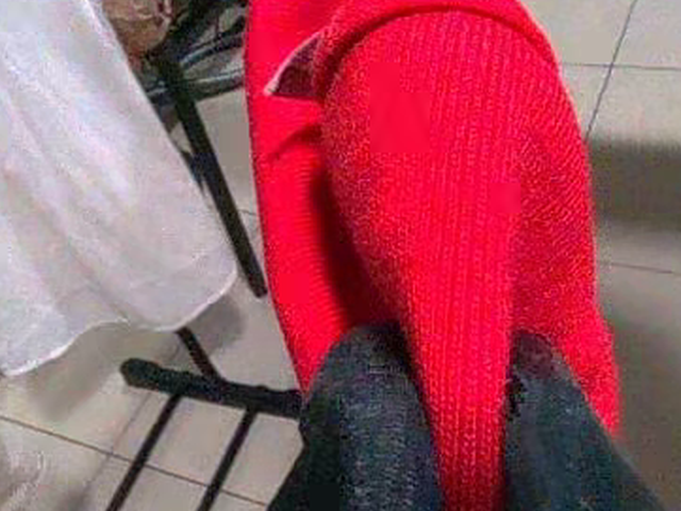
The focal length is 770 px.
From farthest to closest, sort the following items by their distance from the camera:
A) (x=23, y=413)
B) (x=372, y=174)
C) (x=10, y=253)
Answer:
(x=23, y=413)
(x=10, y=253)
(x=372, y=174)

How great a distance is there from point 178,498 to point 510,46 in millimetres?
1002

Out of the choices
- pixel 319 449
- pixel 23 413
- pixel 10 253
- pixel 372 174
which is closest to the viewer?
pixel 319 449

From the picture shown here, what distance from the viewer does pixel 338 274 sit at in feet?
0.37

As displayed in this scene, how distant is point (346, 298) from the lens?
11.0 cm

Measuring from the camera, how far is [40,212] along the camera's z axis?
816 millimetres

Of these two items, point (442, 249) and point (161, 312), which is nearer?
point (442, 249)

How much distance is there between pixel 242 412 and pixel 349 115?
1012 millimetres

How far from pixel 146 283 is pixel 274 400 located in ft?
0.86

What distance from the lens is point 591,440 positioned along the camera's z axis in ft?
0.21

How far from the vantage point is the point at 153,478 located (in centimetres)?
102.9

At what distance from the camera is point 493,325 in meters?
0.07

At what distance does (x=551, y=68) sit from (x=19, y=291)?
2.764ft

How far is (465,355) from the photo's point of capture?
72mm

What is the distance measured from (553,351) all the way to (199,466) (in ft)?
3.31

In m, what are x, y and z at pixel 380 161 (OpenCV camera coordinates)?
(0.005, -0.010, 0.087)

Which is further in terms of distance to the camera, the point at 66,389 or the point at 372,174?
the point at 66,389

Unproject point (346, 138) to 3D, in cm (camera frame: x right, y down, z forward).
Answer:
(0.1, -1.4, 9.3)

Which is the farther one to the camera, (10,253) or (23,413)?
(23,413)

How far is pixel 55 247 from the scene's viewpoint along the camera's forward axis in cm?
83.8

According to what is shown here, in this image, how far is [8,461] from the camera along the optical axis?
70.0cm

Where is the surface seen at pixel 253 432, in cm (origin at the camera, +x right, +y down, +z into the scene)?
(-11.8, 24.4, 104.4)

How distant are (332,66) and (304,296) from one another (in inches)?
1.31
